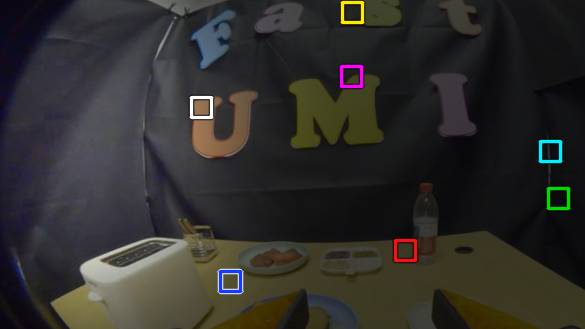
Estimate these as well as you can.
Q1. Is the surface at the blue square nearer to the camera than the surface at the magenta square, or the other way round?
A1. surface at the blue square

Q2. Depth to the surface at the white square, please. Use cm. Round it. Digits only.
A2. 108

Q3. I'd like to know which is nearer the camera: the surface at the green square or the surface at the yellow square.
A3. surface at the green square

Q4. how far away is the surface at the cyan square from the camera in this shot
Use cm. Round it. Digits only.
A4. 61

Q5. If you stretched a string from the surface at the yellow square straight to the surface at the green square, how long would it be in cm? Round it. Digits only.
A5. 129

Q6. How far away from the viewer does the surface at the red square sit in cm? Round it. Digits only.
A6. 66

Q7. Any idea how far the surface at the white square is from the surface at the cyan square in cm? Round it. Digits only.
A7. 152

